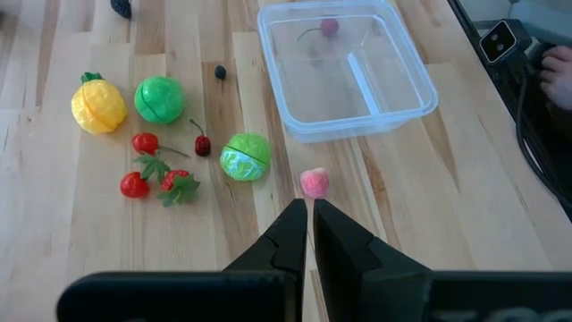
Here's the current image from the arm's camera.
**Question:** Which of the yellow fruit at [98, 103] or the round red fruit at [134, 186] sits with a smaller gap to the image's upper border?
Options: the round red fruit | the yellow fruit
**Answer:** the yellow fruit

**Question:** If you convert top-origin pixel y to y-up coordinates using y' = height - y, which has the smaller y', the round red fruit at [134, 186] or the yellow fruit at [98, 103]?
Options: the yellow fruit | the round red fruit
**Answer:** the round red fruit

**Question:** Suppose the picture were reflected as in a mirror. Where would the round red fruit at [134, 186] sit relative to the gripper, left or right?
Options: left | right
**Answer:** right

